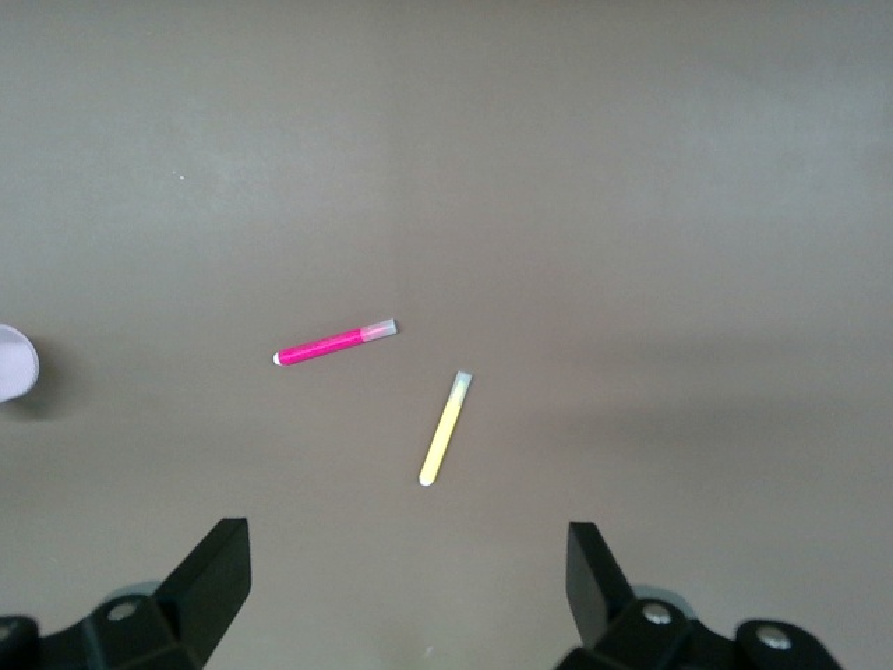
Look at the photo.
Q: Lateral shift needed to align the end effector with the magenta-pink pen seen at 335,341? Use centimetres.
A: left 11 centimeters
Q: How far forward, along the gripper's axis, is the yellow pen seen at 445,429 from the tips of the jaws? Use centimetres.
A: roughly 41 centimeters
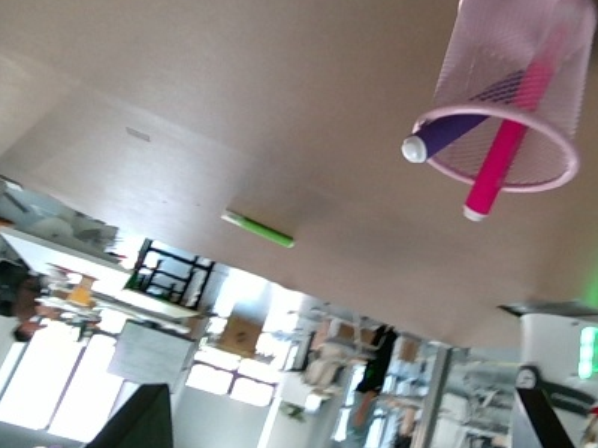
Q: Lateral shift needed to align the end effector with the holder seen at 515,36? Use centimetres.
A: right 8 centimeters
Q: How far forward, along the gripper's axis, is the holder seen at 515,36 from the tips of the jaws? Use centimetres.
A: roughly 15 centimeters
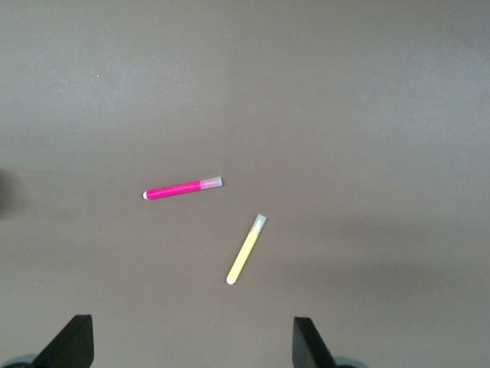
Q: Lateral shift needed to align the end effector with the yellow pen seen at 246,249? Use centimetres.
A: right 6 centimeters
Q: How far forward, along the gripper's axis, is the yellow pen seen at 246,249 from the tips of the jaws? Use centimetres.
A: roughly 41 centimeters
